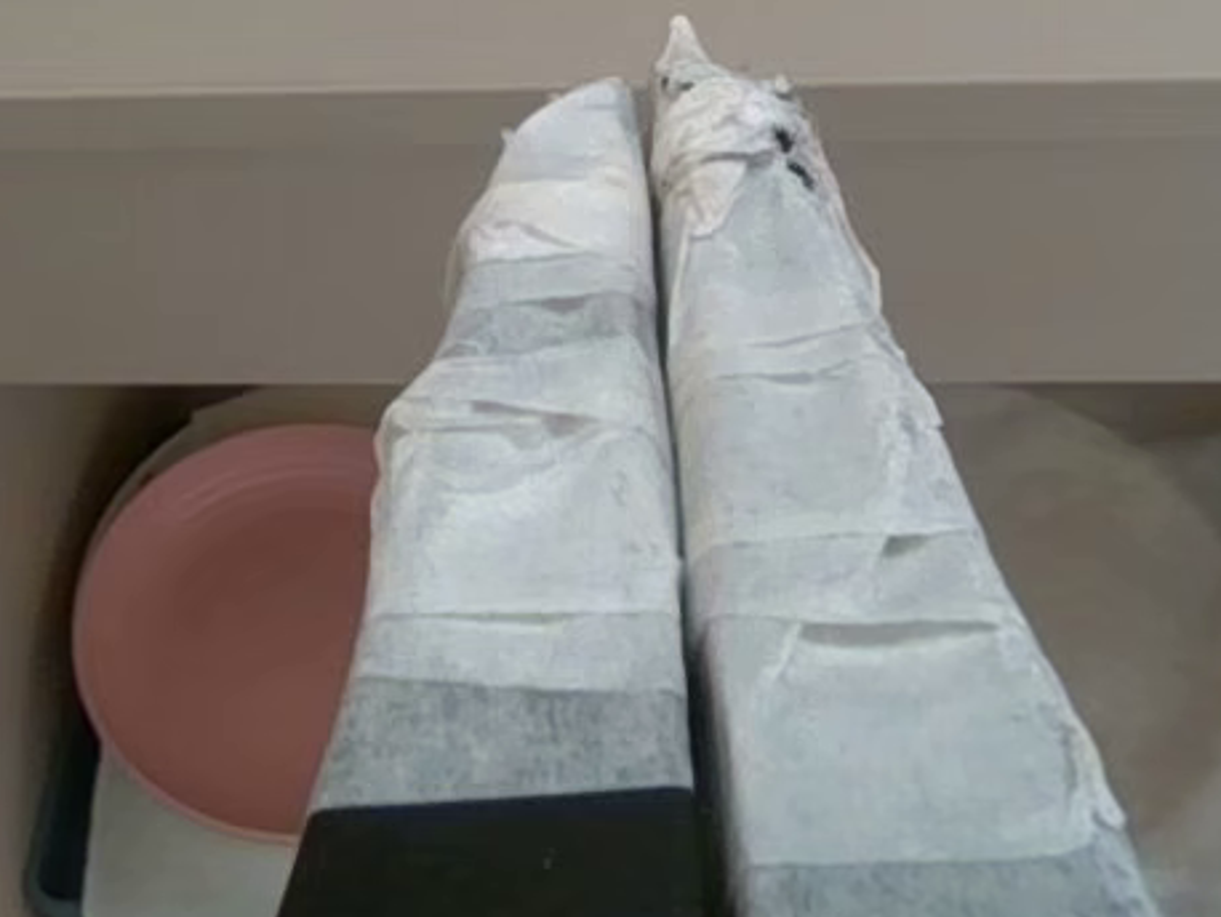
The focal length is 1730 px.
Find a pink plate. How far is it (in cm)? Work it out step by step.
Location: (219, 598)
Edge pixels: (176, 806), (256, 431)
Apparent span = √((256 − 176)² + (806 − 431)²) = 383 px
Actual span ≈ 17.3 cm
Depth = focal length × actual span ÷ apparent span = 1730 × 17.3 ÷ 383 = 78.1 cm
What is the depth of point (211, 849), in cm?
69.9
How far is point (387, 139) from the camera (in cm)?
35.5
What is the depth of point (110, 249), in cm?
38.5
